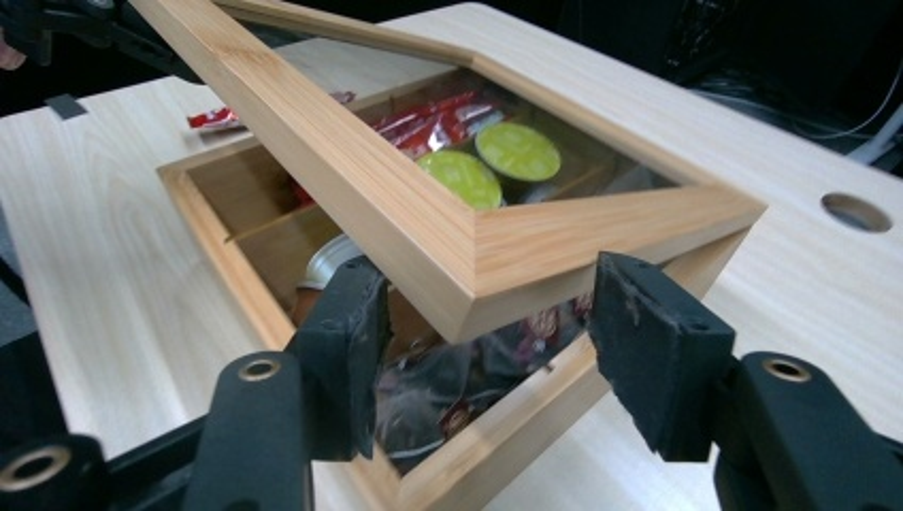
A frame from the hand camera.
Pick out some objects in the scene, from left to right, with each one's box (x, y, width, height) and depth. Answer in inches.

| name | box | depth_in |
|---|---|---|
| red snack packet | [187, 106, 56, 24] | 15.8 |
| red snack packet | [394, 115, 60, 45] | 11.0 |

